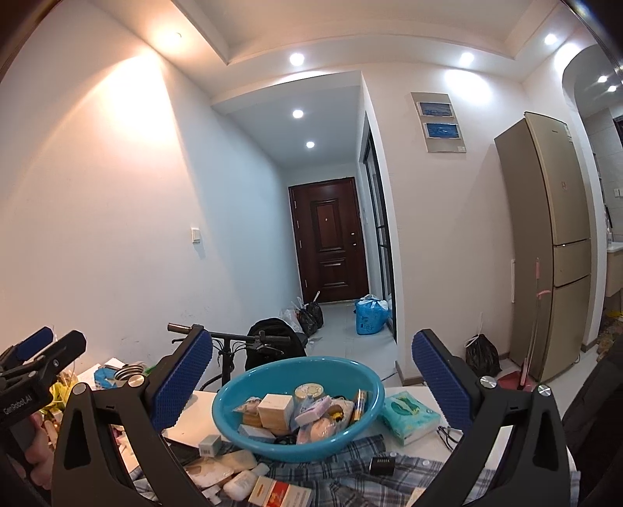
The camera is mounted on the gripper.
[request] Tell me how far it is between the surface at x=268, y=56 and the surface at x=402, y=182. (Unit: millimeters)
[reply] 1293 mm.
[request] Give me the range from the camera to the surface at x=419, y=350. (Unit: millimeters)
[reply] 98 mm.
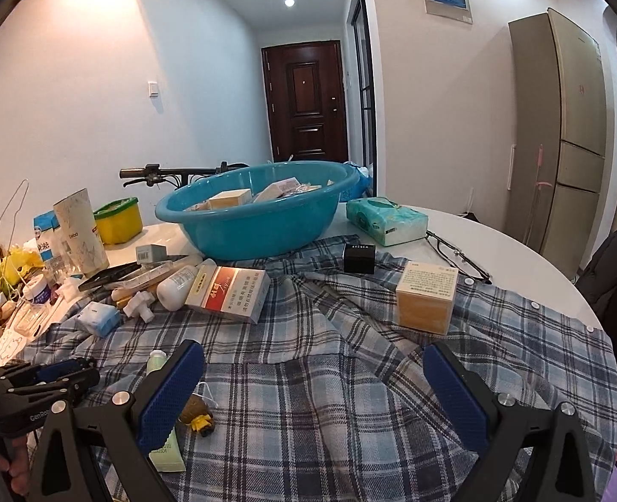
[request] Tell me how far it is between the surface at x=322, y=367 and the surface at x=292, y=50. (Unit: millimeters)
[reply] 4301 mm.
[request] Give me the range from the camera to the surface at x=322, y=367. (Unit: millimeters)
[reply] 189 mm.
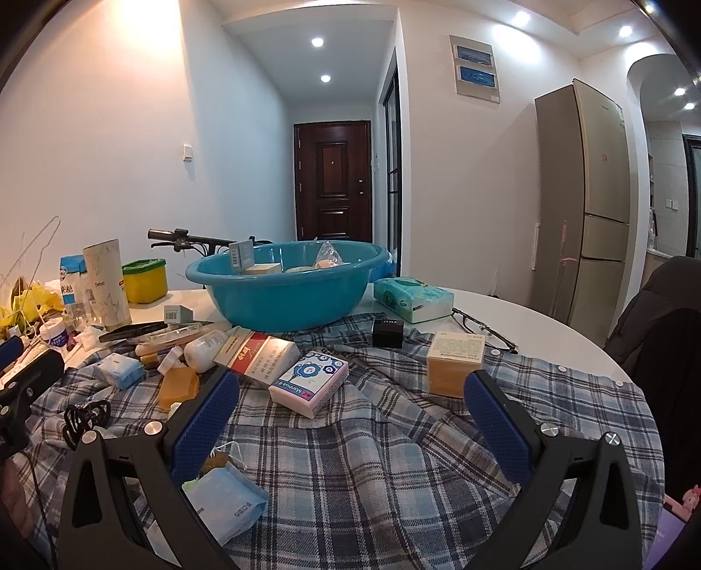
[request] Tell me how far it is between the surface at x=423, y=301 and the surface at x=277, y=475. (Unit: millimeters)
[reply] 317 mm.
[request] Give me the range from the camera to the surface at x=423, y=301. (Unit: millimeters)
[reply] 402 mm.
